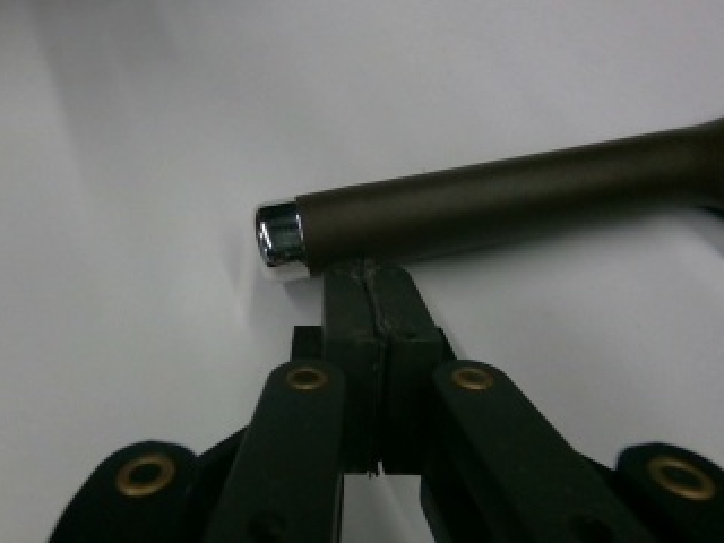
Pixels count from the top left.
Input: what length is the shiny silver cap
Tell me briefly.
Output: In the real world, the longest dimension of the shiny silver cap is about 0.6in.
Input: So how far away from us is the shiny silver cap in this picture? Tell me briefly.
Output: The shiny silver cap sits 3.8in from the camera.
